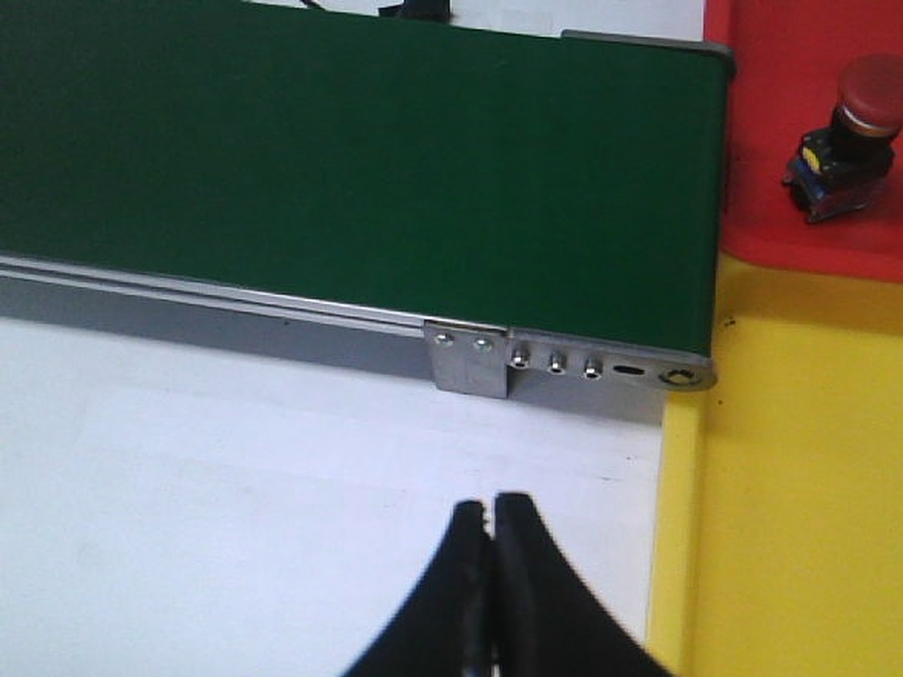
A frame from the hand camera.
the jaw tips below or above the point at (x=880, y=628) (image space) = above
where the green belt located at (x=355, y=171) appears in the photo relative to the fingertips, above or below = above
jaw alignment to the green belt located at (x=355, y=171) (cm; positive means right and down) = -6.0, -3.0
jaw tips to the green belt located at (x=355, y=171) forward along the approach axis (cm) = 22.6
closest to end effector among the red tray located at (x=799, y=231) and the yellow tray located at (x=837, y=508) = yellow tray
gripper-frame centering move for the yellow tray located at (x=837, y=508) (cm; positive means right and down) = 14.4, 10.4
